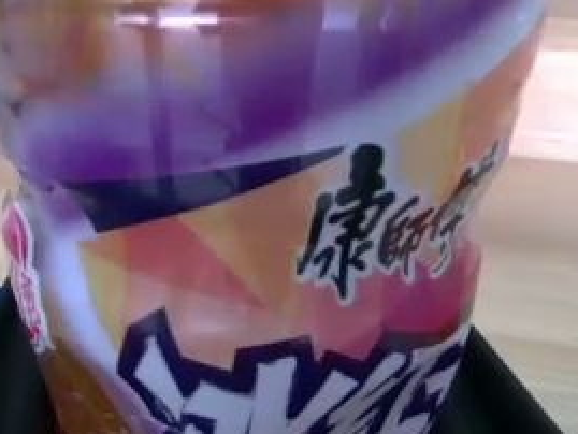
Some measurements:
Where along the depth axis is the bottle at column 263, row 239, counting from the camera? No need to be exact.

7 centimeters

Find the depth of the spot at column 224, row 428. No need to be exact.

8 centimeters

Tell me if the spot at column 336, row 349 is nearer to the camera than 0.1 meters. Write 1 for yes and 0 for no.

1

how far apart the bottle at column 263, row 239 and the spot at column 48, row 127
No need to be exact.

2 centimeters

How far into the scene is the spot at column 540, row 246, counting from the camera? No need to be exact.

45 centimeters

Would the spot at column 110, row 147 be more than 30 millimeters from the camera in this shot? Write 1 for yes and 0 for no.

1

